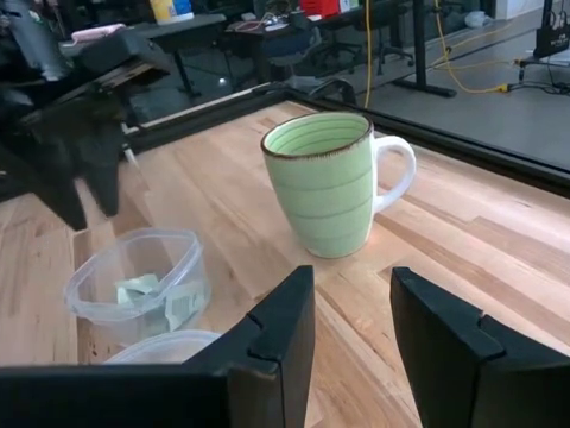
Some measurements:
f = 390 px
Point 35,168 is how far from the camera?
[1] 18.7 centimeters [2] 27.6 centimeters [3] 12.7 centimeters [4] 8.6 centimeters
2
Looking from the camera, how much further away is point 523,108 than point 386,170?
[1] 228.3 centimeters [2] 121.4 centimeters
1
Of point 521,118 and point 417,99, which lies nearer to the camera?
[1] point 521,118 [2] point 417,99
1
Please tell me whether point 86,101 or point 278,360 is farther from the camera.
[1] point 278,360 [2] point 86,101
2
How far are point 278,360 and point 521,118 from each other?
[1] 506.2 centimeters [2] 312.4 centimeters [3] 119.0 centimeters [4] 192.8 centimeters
2
